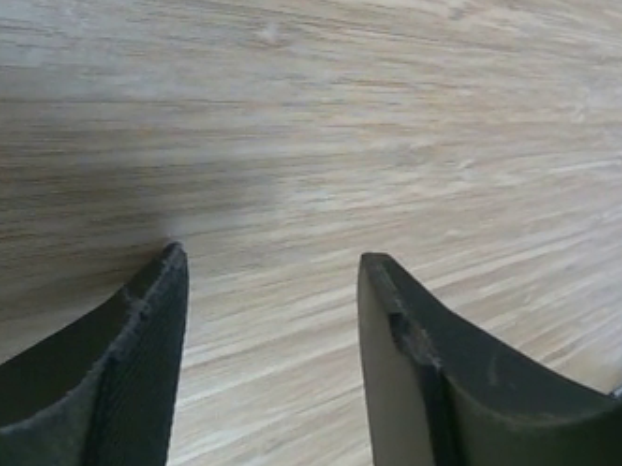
### What's the distance to the point at (437, 51) from the camera position? No need to be exact. Say it as you would aloud.
One hundred ninety-one millimetres

### Who is nearer to the camera, the point at (519, 371) or the point at (549, 79)?
The point at (519, 371)

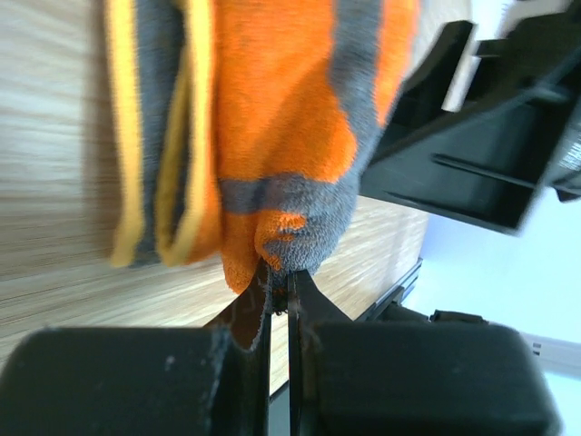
### What's the distance to the point at (445, 101) from the camera position? No need to be exact. Say it as you would aloud.
Two hundred nineteen millimetres

### Who is nearer to the camera, the point at (113, 302) or the point at (538, 133)?
The point at (113, 302)

